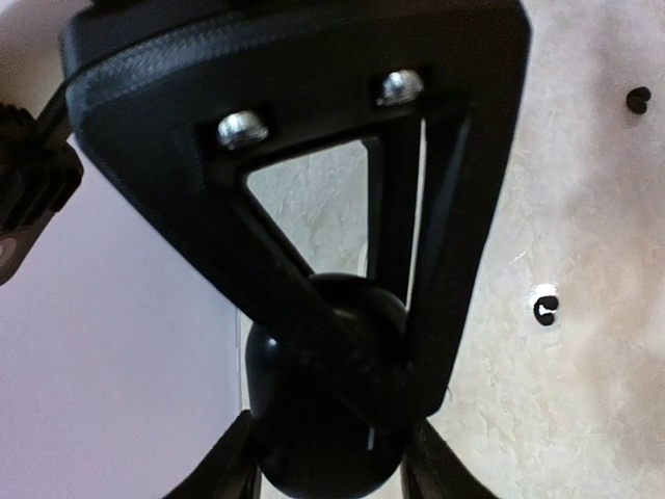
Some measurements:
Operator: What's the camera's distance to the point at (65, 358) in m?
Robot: 0.418 m
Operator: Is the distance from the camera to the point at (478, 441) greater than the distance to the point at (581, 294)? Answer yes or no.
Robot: Yes
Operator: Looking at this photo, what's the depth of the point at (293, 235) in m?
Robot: 0.527 m
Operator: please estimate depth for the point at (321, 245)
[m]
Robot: 0.480 m
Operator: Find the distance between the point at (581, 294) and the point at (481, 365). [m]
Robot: 0.113 m
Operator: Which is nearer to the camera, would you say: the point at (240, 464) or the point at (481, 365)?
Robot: The point at (240, 464)
